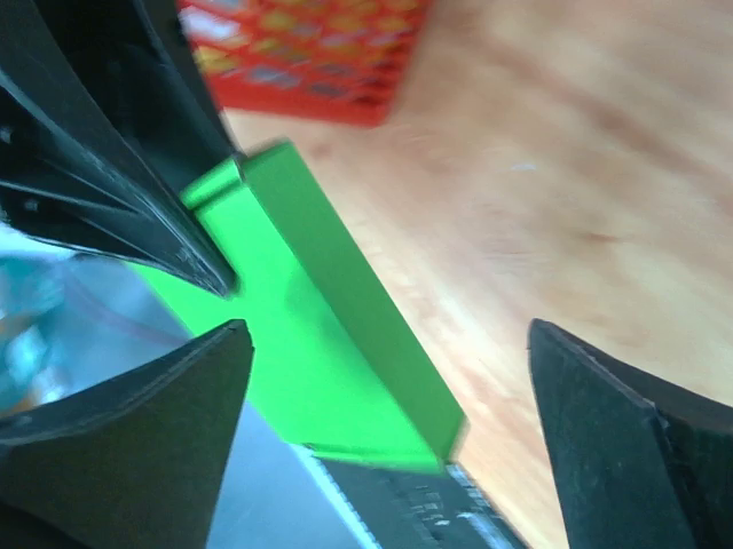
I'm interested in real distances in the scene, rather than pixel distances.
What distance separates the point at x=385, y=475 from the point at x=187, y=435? around 36 centimetres
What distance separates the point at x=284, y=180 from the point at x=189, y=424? around 8 centimetres
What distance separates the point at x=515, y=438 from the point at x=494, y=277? around 12 centimetres
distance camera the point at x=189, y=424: around 11 centimetres
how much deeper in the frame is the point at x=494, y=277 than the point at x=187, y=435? around 26 centimetres
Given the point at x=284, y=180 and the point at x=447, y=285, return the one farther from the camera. the point at x=447, y=285
